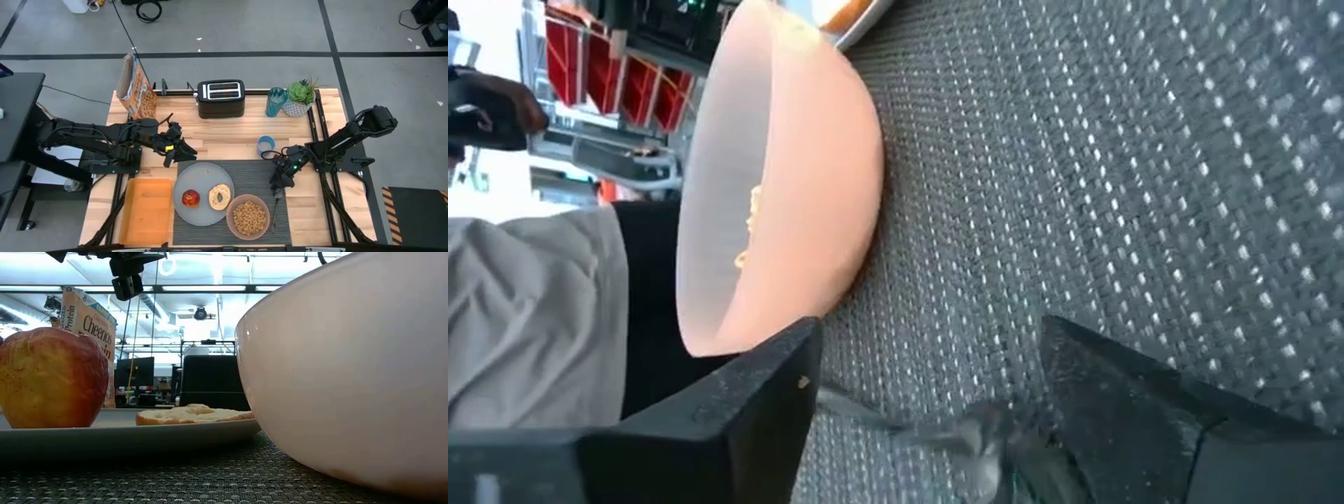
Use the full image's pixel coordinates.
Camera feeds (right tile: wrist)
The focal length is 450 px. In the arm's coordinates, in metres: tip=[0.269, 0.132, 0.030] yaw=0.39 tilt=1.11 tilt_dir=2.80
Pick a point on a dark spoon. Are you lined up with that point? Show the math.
Dark spoon: pixel (937, 435)
Spot straight below the gripper: (1046, 340)
Gap right in the image ~ -0.051 m
Gap up in the image ~ -0.029 m
Image right, in the arm's axes = (cos(yaw), sin(yaw)) = (cos(0.39), sin(0.39)) = (0.925, 0.380)
Image up, in the arm's axes = (-sin(yaw), cos(yaw)) = (-0.380, 0.925)
Move = gap right * image right + gap up * image up = -0.051 * (0.925, 0.380) + (-0.029) * (-0.380, 0.925) = (-0.036, -0.046) m
Goal = tip + move = (0.269, 0.132) + (-0.036, -0.046) = (0.233, 0.086) m
Length of the move = sqrt((-0.036)**2 + (-0.046)**2) = 0.058 m
Lined up (within 0.02 m)? 0.058 >= 0.02, so no
